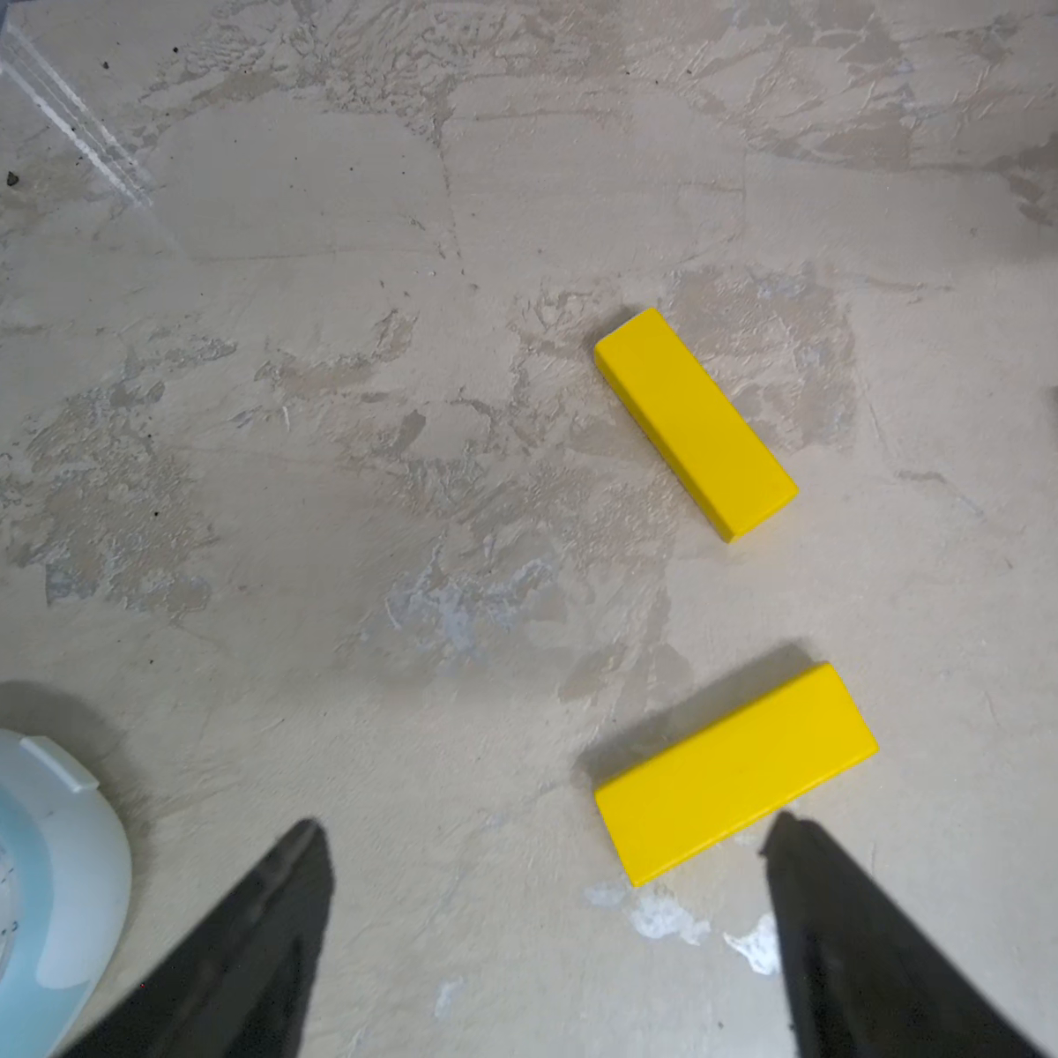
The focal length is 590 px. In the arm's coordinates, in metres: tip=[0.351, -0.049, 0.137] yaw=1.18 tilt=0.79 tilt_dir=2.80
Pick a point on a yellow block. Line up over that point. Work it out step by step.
Yellow block: pixel (797, 736)
Going straight down, the gripper lands at: (588, 783)
Error right in the picture ≈ 0.070 m
Error up in the picture ≈ 0.015 m
Picture right, in the arm's axes = (cos(yaw), sin(yaw)) = (cos(1.18), sin(1.18)) = (0.381, 0.925)
Picture up, in the arm's axes = (-sin(yaw), cos(yaw)) = (-0.925, 0.381)
Move = error right · picture right + error up · picture up = 0.070 · (0.381, 0.925) + 0.015 · (-0.925, 0.381) = (0.013, 0.070) m
Goal = tip + move = (0.351, -0.049) + (0.013, 0.070) = (0.364, 0.021) m
Length of the move = √(0.013² + 0.070²) = 0.071 m
Already lined up (within 0.02 m)? 0.071 ≥ 0.02, so no
